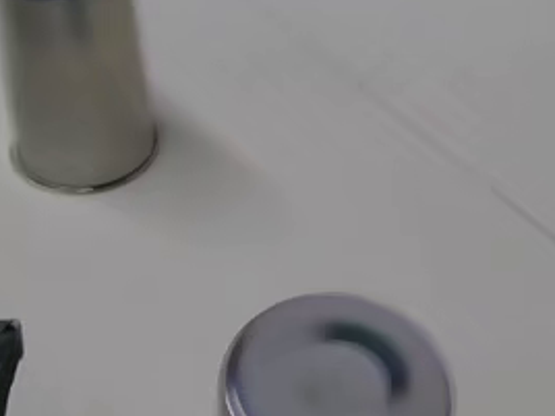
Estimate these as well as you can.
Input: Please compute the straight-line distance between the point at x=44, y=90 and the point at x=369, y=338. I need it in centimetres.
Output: 16.8 cm
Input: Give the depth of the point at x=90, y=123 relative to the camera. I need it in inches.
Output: 11.6 in
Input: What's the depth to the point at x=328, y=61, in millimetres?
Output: 382 mm
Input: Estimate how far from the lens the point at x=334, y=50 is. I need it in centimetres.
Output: 38.8 cm
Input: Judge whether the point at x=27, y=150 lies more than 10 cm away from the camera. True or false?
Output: True
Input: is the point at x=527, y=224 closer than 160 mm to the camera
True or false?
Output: False
